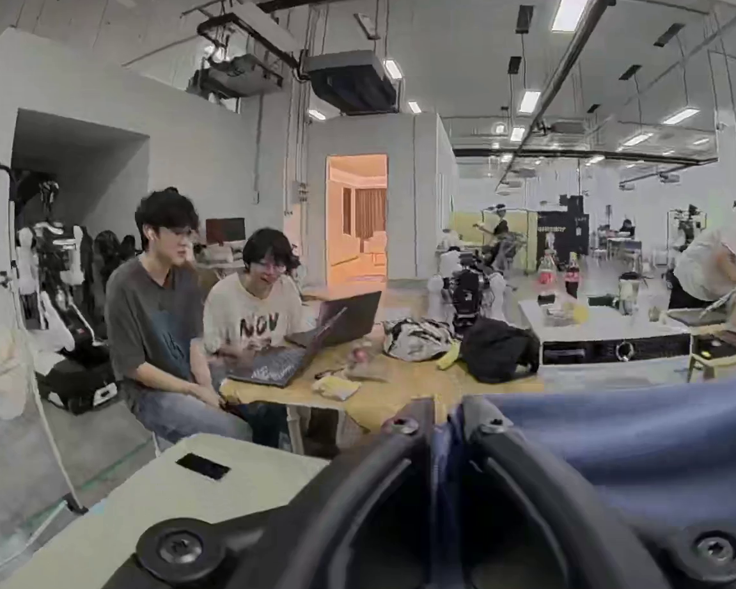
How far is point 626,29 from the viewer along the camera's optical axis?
431.5 cm

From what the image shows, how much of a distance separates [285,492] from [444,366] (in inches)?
24.77

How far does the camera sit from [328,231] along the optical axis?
6.346 metres

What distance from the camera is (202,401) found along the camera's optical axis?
126.2 cm

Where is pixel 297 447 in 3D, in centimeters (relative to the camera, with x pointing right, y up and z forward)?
(-29.7, -60.9, 137.9)

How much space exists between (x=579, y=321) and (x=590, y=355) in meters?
0.164

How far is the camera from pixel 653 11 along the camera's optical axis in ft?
11.554

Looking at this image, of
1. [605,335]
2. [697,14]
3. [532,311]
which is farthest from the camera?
[697,14]

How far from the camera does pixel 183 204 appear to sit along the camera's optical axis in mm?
1231

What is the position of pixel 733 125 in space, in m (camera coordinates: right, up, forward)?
(5.888, 2.611, 3.358)

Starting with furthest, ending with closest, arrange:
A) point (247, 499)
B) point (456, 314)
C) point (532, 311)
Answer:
point (456, 314)
point (532, 311)
point (247, 499)

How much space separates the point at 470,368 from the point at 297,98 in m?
5.888

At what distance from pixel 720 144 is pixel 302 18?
757.7cm

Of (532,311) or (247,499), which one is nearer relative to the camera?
(247,499)

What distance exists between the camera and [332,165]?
242.53 inches

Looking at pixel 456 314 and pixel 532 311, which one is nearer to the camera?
pixel 532 311

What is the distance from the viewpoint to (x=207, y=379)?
1356 millimetres

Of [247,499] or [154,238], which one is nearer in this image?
[247,499]

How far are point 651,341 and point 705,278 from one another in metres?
0.892

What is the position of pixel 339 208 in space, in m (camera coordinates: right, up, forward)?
(-0.550, 1.540, 6.529)

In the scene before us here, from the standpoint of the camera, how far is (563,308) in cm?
118.5

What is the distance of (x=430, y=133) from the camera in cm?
562.7

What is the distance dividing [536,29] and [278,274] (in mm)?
6955
